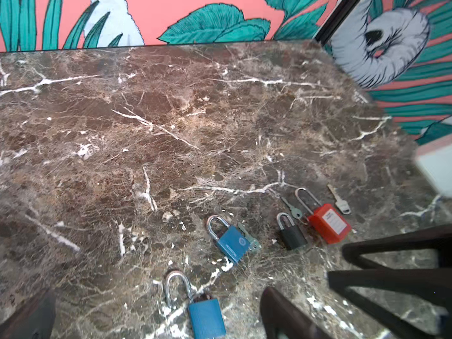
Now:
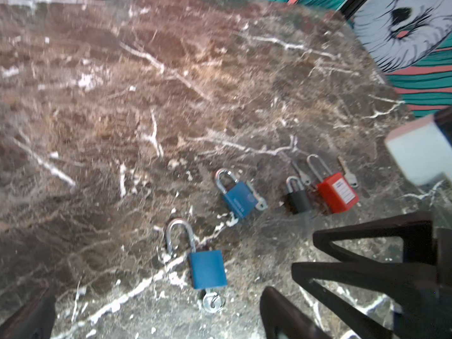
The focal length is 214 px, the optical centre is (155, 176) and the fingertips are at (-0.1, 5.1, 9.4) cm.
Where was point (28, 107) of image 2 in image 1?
[36, 182]
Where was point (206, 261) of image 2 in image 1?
[204, 311]
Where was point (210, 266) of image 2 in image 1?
[209, 316]
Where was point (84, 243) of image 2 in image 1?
[90, 306]
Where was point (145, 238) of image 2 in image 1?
[145, 293]
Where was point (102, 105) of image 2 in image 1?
[99, 170]
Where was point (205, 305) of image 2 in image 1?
out of view
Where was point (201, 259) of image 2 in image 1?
[199, 309]
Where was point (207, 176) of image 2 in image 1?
[200, 224]
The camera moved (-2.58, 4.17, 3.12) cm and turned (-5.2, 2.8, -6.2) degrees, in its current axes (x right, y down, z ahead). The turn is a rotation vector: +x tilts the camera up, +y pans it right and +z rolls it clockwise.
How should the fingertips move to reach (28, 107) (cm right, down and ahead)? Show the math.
In image 1: (36, 182)
Lens distortion: small, but non-square pixels can throw off triangulation
Estimated depth ≈ 26.0 cm
Right of the camera ≈ -15.4 cm
Down from the camera ≈ -7.9 cm
Offset = (right, down, depth) - fingertips = (-15.4, -7.9, 26.0) - (-0.1, 5.1, 9.4) = (-15.3, -13.0, 16.6) cm
Would closing now pinch that exact spot? no
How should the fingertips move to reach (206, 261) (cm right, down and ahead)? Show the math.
In image 1: (204, 311)
Lens distortion: small
Without the rotation = (204, 311) rotated by (5.2, -2.8, 6.2) degrees = (178, 288)
Disparity in x = 178 - 206 = -28 px
Pixels from centre = 178 - 155 = 23 px
Depth = (focal length × move right - pixels from centre × move ahead) / disparity = (214 × (-2.58) - 23 × 3.12) / (-28) = (-552.12 - 71.76) / (-28) = -623.88 / (-28) = 22.3 cm
Right of the camera ≈ 5.3 cm
Down from the camera ≈ 8.3 cm
Offset = (right, down, depth) - fingertips = (5.3, 8.3, 22.3) - (-0.1, 5.1, 9.4) = (5.4, 3.2, 12.9) cm
Would closing now pinch that exact spot? no
